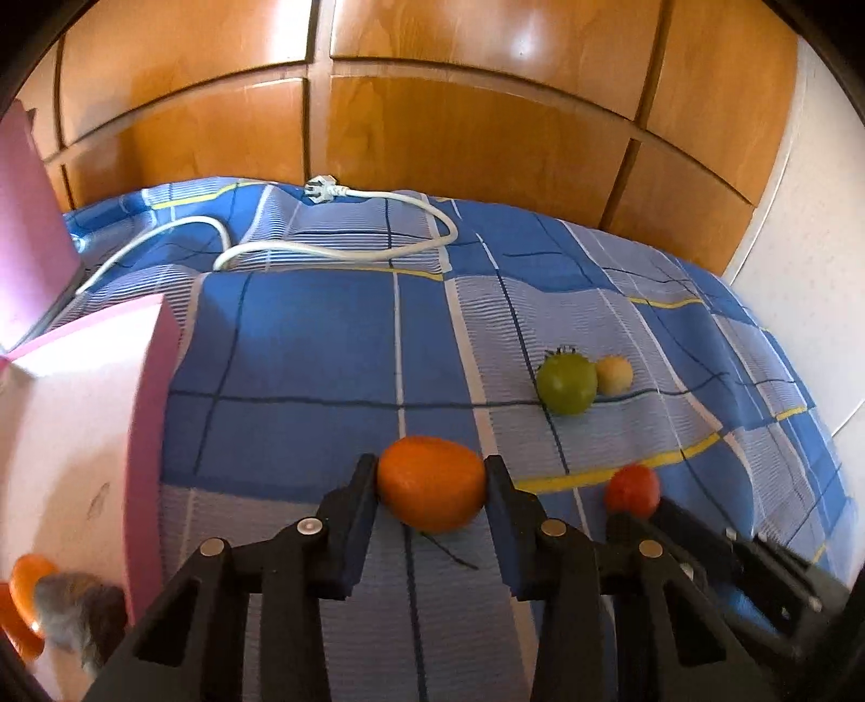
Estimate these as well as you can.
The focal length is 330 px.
The width of the orange fruit at pixel (x=431, y=481) is 3.6 centimeters.
The estimated depth of the orange fruit at pixel (x=431, y=481) from the camera is 10.1 centimeters.
